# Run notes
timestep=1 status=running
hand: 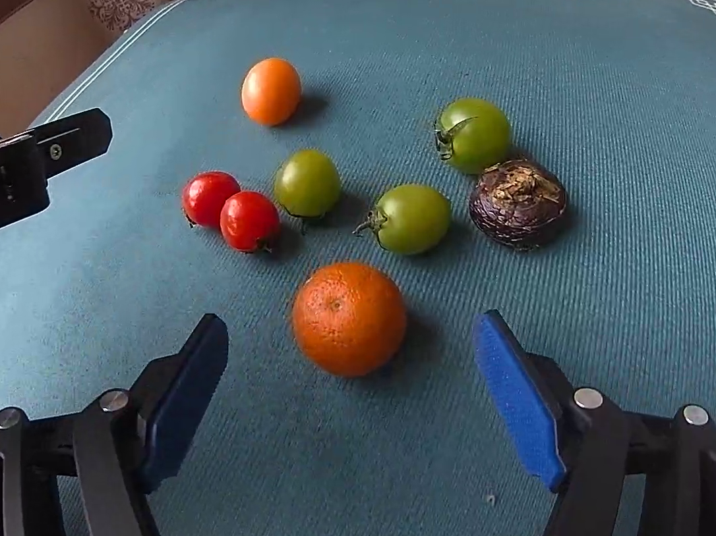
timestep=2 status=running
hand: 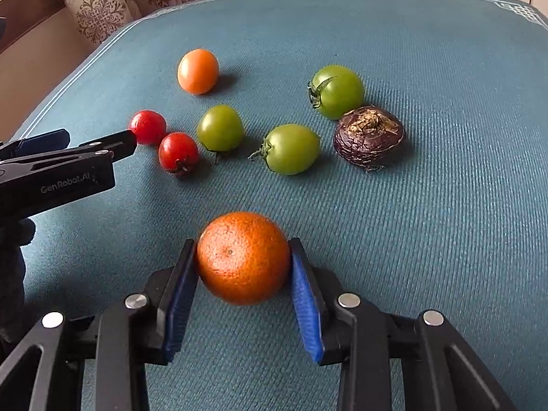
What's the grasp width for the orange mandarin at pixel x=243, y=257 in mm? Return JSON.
{"result_mm": 36}
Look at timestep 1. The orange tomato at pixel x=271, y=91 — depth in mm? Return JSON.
{"result_mm": 221}
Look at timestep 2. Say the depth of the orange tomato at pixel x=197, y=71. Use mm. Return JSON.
{"result_mm": 224}
